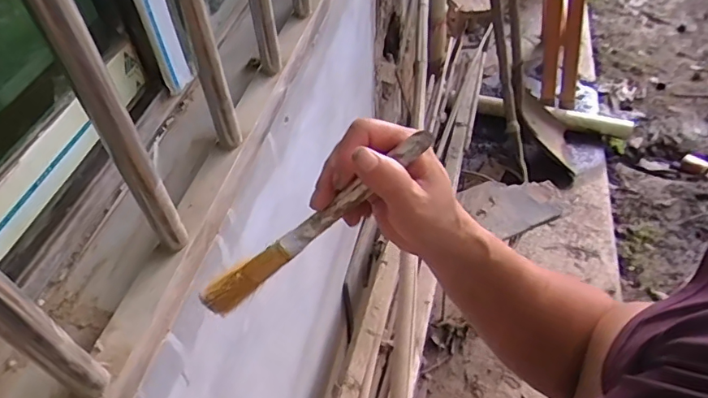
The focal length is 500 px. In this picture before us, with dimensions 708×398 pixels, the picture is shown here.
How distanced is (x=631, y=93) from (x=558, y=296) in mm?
2310

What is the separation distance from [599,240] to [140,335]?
166.2cm

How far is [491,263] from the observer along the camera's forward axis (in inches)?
13.61

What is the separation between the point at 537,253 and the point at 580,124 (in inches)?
24.56

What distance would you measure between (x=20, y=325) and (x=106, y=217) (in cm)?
21.2

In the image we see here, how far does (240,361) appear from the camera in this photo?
1.914 feet

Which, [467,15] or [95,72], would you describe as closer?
[95,72]

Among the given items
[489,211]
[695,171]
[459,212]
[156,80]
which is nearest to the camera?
[459,212]

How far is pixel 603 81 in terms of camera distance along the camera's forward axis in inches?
93.32

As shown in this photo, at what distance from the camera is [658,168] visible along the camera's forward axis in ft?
6.651

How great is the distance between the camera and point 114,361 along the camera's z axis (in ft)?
1.144

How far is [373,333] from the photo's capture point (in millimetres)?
1052

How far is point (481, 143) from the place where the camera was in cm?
208.4

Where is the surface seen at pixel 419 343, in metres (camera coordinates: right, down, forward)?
(0.140, 0.311, 1.076)

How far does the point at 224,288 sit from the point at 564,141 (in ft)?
6.254

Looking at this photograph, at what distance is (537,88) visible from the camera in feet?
7.311

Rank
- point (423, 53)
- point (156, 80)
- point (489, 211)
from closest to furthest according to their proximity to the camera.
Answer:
point (156, 80) → point (423, 53) → point (489, 211)

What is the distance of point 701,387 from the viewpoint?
21.9 cm

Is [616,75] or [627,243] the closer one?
[627,243]

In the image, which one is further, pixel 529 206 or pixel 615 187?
pixel 615 187

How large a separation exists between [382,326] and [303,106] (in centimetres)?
60.0

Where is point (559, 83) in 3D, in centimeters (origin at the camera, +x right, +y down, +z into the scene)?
(94.8, -53.5, 231.7)

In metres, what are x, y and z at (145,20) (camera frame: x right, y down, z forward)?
(-0.207, -0.177, 0.498)
